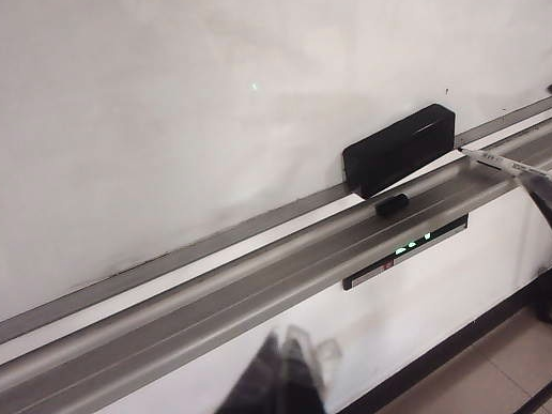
Does the whiteboard at column 184, row 58 appear on the right-hand side relative to the gripper?
A. No
B. Yes
A. No

Tell me whether the jaws would still fall short of the whiteboard at column 184, row 58 once pushed 100 millimeters along their axis.
A. No
B. Yes
B. Yes

